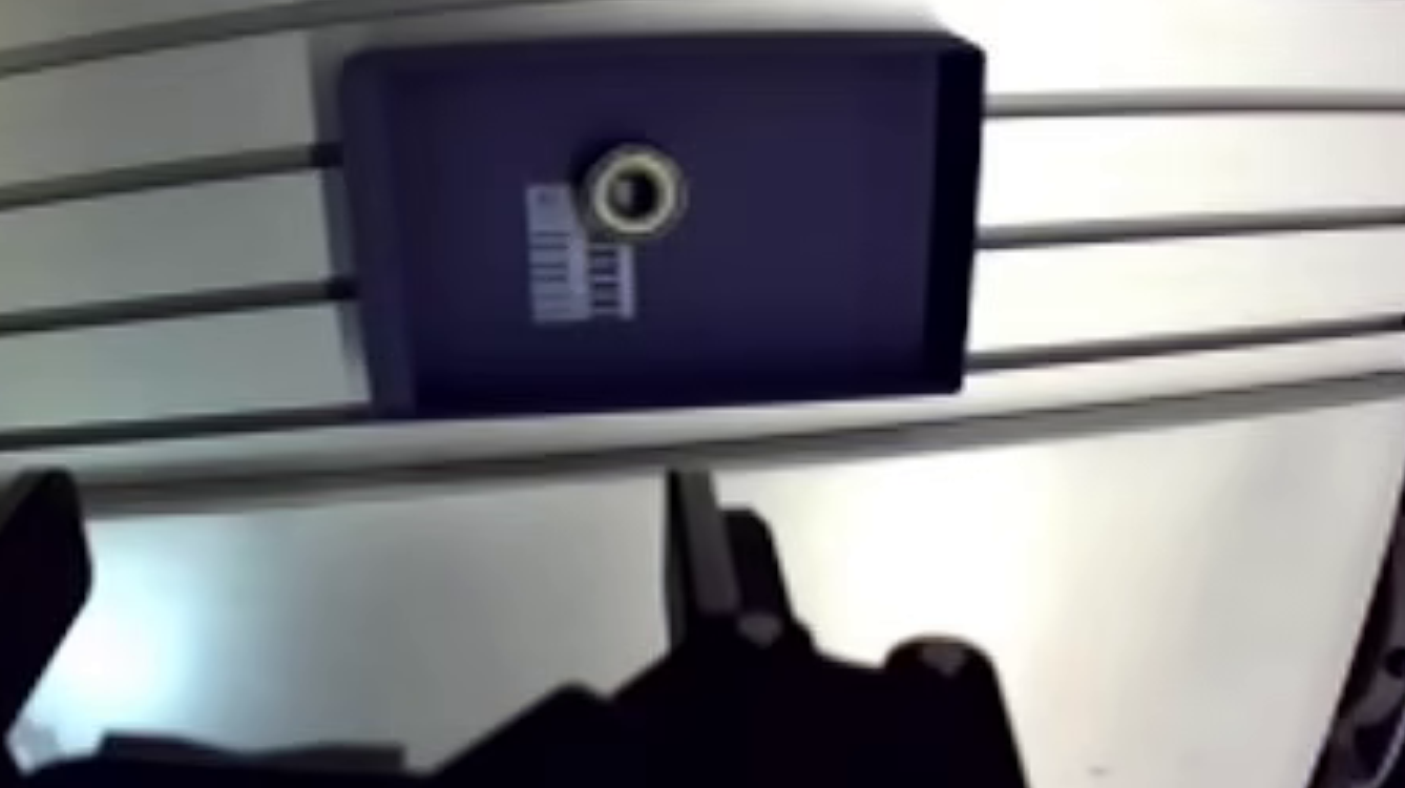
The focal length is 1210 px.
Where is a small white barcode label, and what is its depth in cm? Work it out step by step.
Position in the image: (584, 291)
Edges: (577, 211), (584, 321)
Size in pixels = √((584 - 577)² + (321 - 211)²) = 110 px
Real size ≈ 4.0 cm
Depth = focal length · real size / size in pixels = 1210 · 4.0 / 110 = 44.0 cm
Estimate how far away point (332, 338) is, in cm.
43.8
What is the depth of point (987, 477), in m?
0.457
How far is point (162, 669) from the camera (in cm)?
48.5
